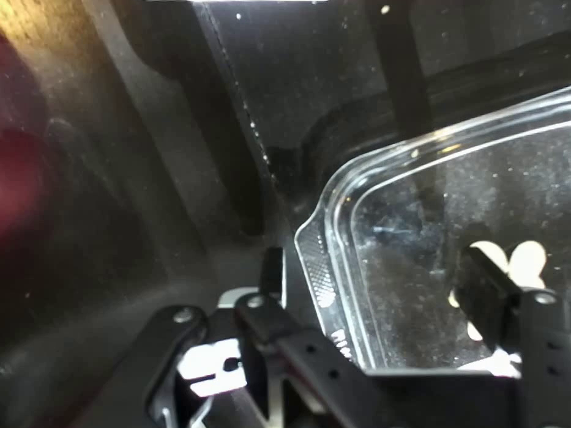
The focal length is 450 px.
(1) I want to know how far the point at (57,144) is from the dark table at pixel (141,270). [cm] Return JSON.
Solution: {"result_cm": 5.5}
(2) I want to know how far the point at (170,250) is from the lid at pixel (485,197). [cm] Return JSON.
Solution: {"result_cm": 12.5}
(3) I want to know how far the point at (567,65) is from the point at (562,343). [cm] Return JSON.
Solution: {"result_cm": 11.7}
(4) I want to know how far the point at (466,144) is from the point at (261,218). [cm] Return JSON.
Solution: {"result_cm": 8.3}
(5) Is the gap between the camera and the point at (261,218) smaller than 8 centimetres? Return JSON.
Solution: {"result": false}
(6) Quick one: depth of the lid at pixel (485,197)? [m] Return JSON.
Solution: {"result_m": 0.176}
